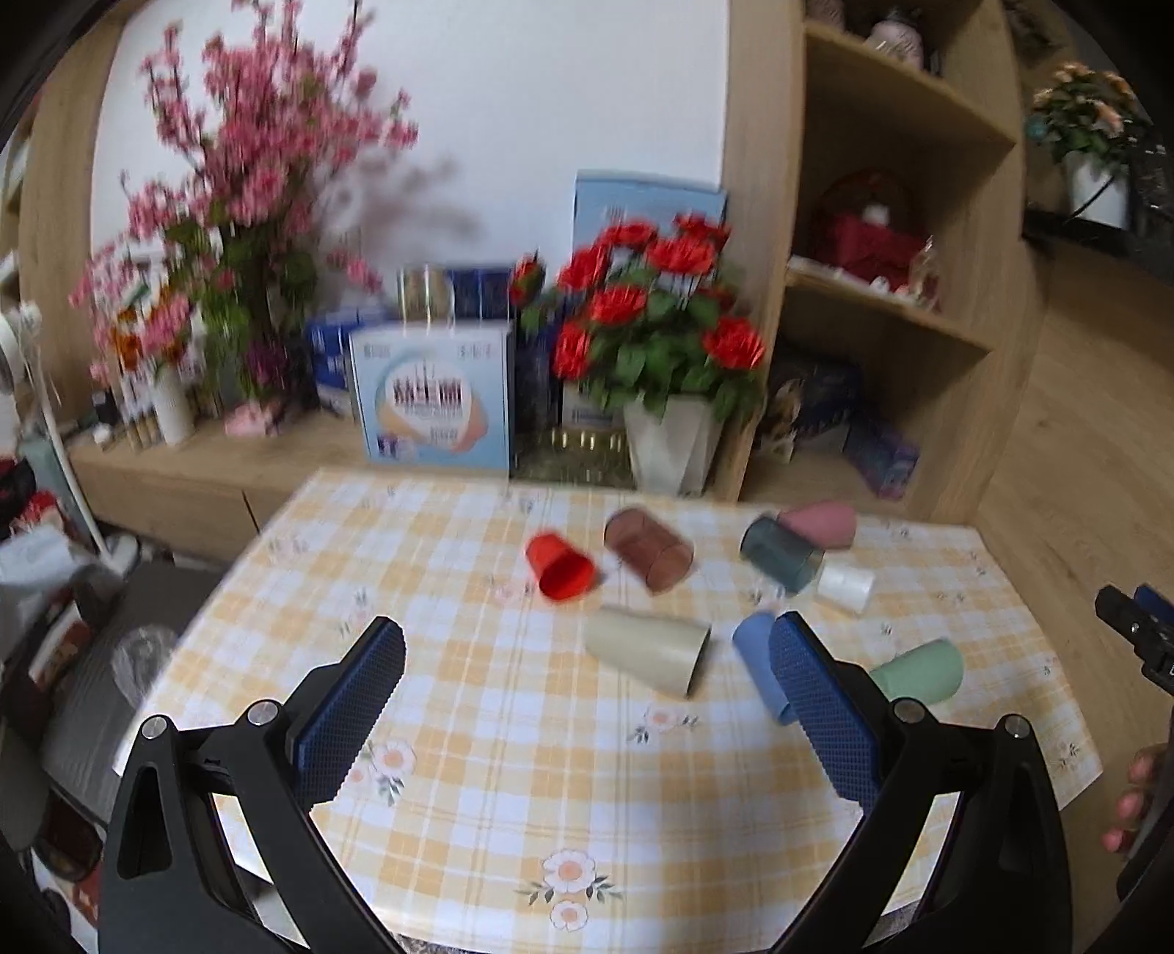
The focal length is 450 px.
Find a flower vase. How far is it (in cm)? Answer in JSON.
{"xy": [674, 448], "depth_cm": 65.3}
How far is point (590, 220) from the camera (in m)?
0.72
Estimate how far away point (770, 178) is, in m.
0.46
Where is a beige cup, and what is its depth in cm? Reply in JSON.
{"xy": [658, 650], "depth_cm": 37.4}
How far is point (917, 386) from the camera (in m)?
0.71
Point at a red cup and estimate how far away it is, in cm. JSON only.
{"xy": [564, 574], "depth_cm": 51.6}
